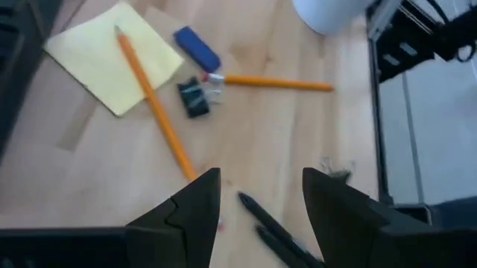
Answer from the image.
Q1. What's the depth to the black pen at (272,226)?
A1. 20.8 cm from the camera.

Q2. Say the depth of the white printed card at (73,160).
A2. I can't answer that: there isn't a white printed card in the photo.

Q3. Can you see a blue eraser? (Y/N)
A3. Y.

